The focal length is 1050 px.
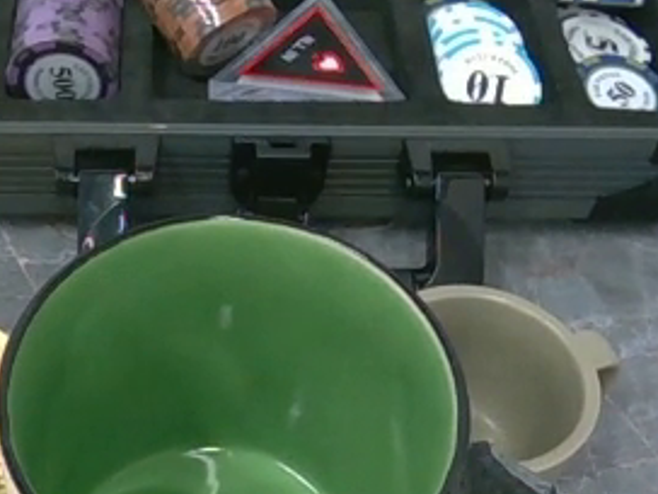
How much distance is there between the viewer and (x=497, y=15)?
43.2cm

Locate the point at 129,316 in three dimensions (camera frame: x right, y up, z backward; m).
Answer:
(-0.051, -0.017, -0.260)

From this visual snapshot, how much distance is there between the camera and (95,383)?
0.266m

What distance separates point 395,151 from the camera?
0.373 metres

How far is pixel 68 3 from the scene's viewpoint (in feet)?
1.222

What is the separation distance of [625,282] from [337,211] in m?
0.110

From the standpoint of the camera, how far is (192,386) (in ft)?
0.963

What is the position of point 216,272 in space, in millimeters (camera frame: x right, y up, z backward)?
(-29, -7, -261)

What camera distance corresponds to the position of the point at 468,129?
374 mm

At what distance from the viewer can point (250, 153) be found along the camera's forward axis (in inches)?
14.22

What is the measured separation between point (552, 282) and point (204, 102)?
145 mm

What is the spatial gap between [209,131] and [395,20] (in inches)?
3.78

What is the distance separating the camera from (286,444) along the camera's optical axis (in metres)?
0.305

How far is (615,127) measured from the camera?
0.383 meters

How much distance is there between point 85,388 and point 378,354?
0.075m

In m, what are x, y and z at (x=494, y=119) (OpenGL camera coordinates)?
(0.055, 0.042, -0.378)

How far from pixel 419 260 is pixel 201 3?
0.399ft

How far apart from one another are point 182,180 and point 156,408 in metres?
0.103
